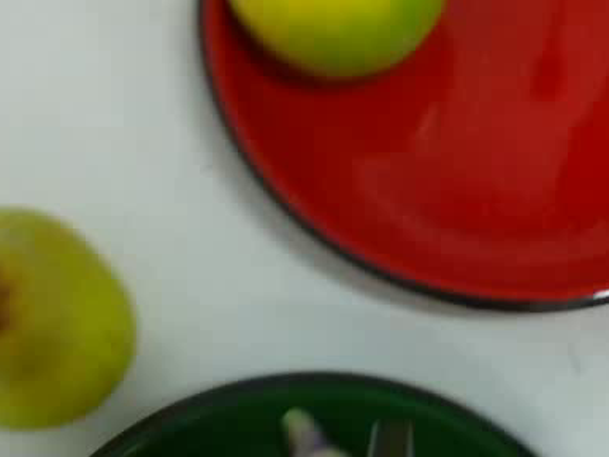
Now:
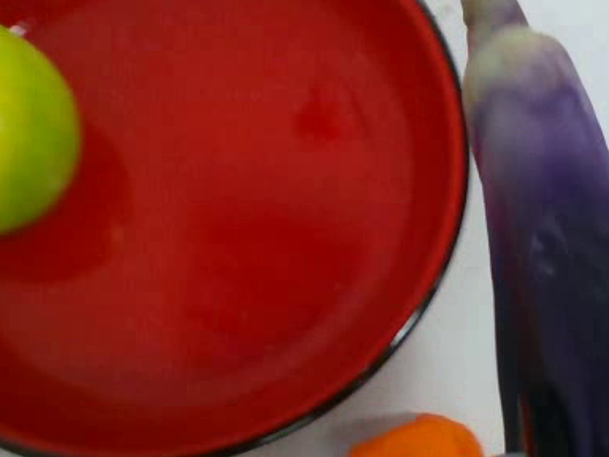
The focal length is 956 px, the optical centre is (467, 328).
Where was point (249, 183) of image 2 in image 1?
[590, 58]
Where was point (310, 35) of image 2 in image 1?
out of view
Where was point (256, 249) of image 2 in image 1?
[593, 123]
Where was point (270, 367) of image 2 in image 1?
[607, 236]
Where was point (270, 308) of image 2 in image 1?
[606, 181]
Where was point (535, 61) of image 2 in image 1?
out of view
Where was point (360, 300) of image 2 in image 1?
out of view
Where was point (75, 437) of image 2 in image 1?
[424, 275]
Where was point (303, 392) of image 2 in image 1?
out of view
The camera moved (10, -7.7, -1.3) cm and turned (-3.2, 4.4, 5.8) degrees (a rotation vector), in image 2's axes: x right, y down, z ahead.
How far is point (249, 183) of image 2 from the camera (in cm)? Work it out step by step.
In image 1: (590, 58)
Lens distortion: small
With the camera's turn undone = (590, 58) rotated by (3.2, -4.4, -5.8) degrees = (487, -6)
Disparity in x = 487 - 249 = 238 px
Pixels from centre = 487 - 467 = 20 px
Depth = (focal length × move right - pixels from centre × move ahead) / disparity = (956 × 10 - 20 × (-1.3)) / 238 = (9560 - (-26)) / 238 = 9586 / 238 = 40.3 cm
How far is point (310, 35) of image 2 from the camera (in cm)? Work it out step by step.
In image 1: out of view, so can't triangulate
Depth ≈ 41.9 cm
